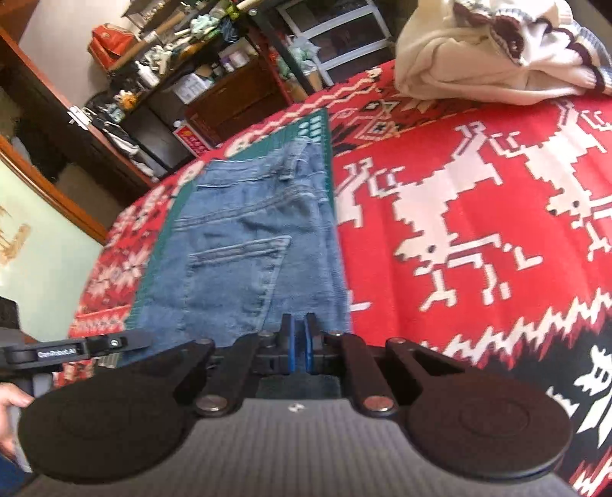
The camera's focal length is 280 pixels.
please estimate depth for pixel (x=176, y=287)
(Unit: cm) 27.4 cm
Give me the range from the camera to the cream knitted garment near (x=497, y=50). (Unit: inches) 5.4 in
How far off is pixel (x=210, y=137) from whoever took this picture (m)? 1.632 m
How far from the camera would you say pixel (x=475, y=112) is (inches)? 8.2 in
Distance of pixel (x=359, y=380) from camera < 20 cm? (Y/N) Y
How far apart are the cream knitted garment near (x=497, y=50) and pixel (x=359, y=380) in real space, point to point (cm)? 25.2 cm
